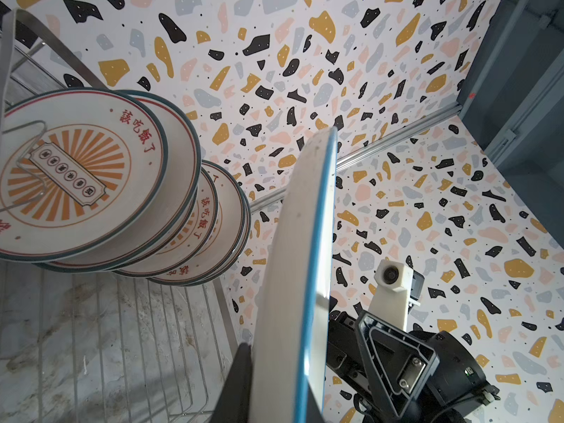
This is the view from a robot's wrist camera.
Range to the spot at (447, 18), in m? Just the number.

0.628

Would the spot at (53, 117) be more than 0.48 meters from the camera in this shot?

nope

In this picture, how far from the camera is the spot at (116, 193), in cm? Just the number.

21.3

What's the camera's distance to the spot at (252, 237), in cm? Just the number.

88.2

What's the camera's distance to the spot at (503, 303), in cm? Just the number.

69.9

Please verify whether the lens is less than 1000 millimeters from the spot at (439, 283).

yep

